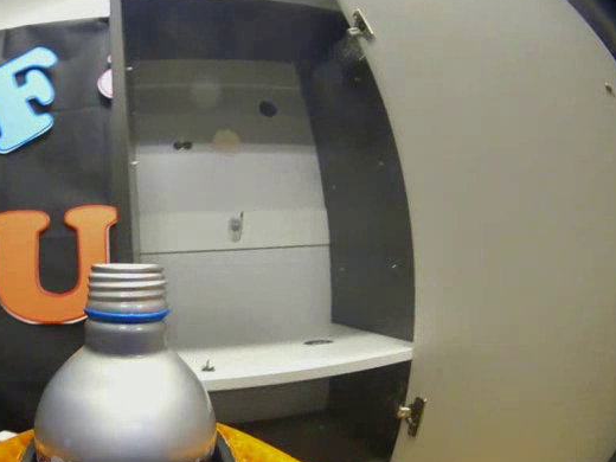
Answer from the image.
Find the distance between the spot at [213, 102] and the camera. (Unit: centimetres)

Roughly 69.7 cm.

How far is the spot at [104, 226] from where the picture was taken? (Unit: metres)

Depth: 0.736 m.

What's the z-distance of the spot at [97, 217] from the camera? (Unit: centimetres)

Roughly 73.4 cm.

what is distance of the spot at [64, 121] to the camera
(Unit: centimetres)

Roughly 76.2 cm.

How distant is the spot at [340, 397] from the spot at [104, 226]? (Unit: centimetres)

~63.1 cm

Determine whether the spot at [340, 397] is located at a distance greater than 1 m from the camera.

no

